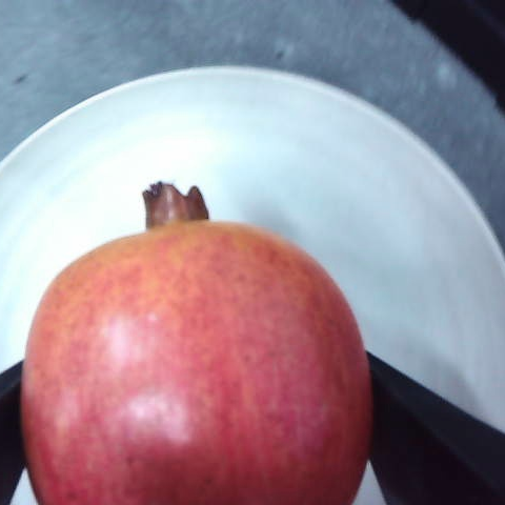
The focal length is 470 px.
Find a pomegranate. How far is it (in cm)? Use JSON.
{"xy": [196, 372], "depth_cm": 7.5}
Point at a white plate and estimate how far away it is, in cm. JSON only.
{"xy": [287, 155], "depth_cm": 18.7}
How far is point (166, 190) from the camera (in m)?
0.11
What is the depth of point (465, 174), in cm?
18.7
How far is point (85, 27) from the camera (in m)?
0.23
